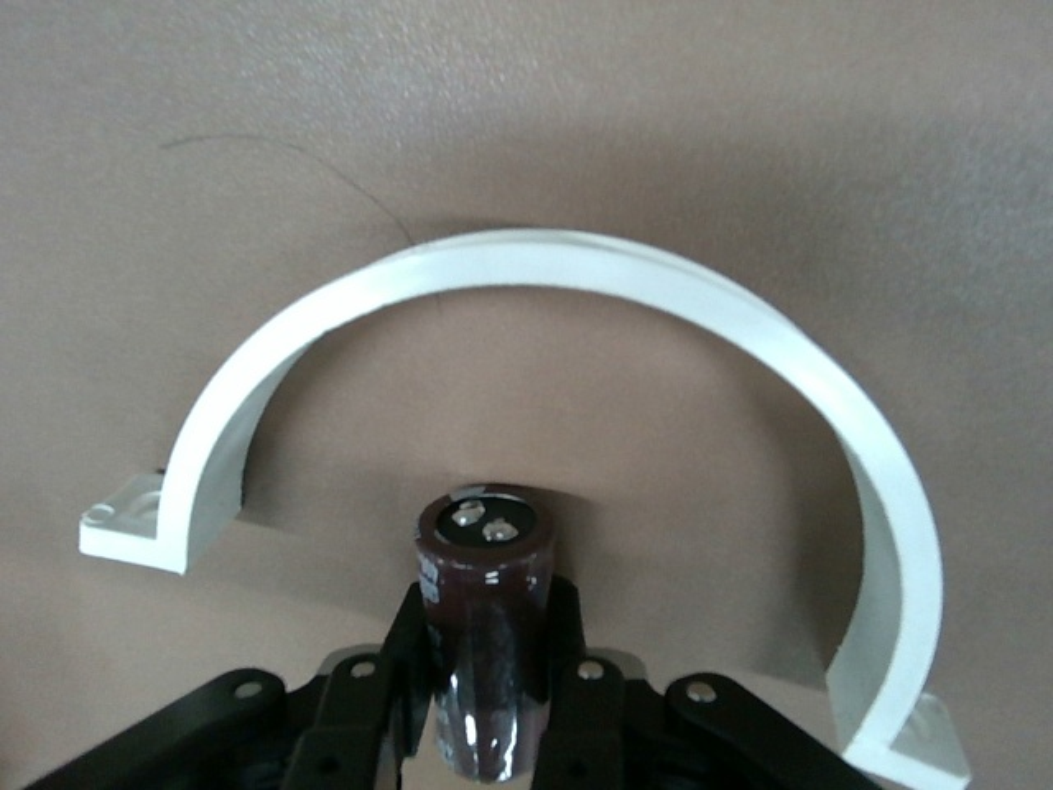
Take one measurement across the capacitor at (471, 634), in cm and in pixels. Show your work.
Real span ≈ 2.4 cm
Edges: (430, 634), (545, 634)
Apparent span = 545 − 430 = 115 px
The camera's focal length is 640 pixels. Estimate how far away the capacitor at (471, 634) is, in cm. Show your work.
Depth = focal length × real span / apparent span = 640 × 2.4 / 115 = 13.4 cm
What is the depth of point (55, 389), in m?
0.15
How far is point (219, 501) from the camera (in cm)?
14.5
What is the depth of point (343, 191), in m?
0.13
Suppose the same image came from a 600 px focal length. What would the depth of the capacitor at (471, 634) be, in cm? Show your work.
Depth = focal length × real span / apparent span = 600 × 2.4 / 115 = 12.5 cm
